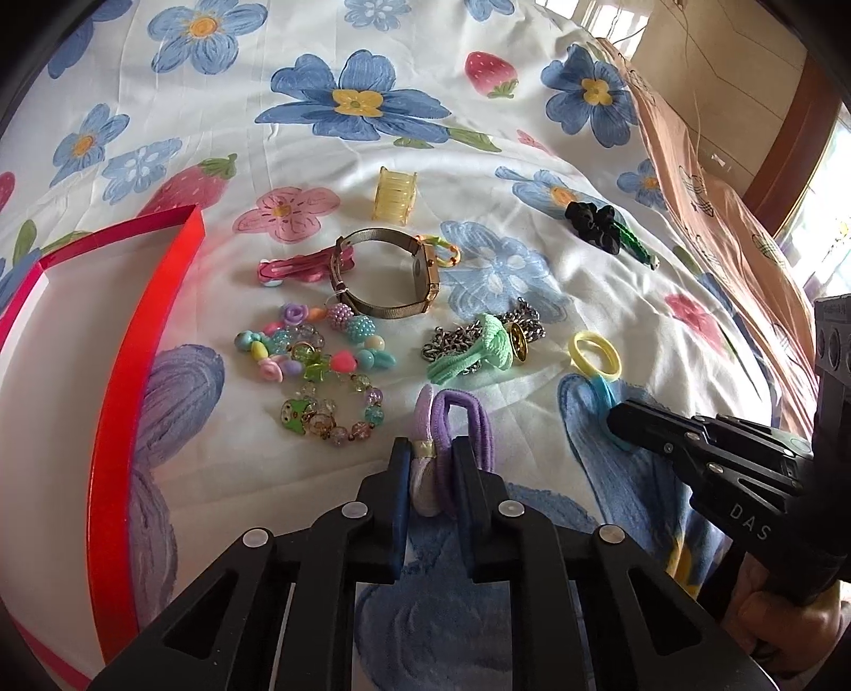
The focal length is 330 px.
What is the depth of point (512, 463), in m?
0.127
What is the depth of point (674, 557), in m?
0.107
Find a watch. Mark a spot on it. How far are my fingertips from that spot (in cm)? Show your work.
Where the fingertips would meet: at (430, 449), depth ≈ 13.1 cm
Watch: at (426, 281), depth ≈ 17.5 cm
Forward = object depth - fingertip depth = 17.5 - 13.1 = 4.4 cm
Right of the fingertips ≈ -0.2 cm
Down from the fingertips ≈ -7.9 cm
Straight-line distance = √(forward² + right² + down²) = √(4.4² + (-0.2)² + (-7.9)²) = 9.0 cm
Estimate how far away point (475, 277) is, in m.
0.206
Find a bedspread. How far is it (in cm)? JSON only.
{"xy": [261, 114], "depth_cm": 30.1}
